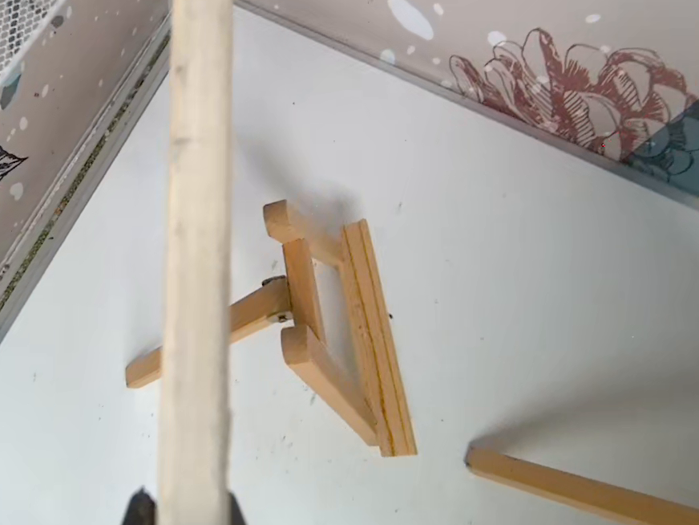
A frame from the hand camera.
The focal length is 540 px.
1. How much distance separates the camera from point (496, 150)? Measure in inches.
26.5 in
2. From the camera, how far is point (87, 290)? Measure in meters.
0.486 m
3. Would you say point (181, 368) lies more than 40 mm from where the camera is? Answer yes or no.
Yes
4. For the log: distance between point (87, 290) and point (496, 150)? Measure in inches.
18.5 in
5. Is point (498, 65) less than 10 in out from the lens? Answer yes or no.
No
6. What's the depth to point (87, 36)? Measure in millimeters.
491 mm
